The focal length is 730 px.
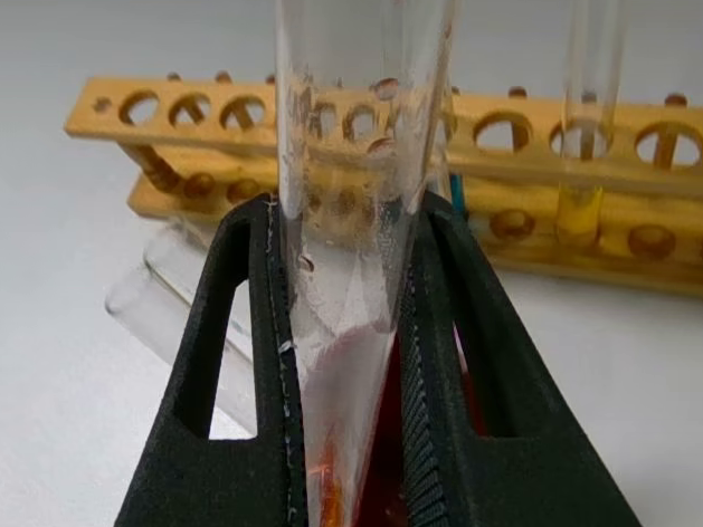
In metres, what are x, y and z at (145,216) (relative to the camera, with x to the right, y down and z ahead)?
(-0.125, -0.029, 0.429)

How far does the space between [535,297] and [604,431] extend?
0.07 meters

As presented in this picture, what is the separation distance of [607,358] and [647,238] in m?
0.06

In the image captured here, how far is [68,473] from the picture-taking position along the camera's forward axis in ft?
1.16

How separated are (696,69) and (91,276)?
1.148 ft

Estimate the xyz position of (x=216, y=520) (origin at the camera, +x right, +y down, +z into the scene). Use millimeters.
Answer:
(-15, 29, 81)

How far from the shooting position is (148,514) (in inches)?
3.19

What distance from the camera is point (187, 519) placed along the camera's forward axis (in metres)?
0.08

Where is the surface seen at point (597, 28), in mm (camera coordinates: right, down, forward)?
(73, -71, 225)

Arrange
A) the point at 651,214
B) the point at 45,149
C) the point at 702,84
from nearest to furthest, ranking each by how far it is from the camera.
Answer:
the point at 651,214
the point at 702,84
the point at 45,149

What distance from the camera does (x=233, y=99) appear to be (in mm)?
336

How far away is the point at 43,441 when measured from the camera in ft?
1.20

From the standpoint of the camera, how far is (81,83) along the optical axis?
20.09 inches

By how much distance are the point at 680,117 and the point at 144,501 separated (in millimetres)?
256

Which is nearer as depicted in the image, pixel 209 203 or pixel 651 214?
pixel 651 214

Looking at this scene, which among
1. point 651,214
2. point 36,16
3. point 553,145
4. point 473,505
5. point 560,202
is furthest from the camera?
point 36,16

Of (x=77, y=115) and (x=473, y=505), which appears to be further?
(x=77, y=115)

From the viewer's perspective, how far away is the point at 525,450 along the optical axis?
9.0 centimetres

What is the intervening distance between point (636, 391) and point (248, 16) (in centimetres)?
35.0

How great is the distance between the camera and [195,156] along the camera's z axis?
42.1 centimetres

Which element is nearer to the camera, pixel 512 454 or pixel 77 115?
pixel 512 454

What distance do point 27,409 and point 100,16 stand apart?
1.054ft

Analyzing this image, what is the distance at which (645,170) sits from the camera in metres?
0.27
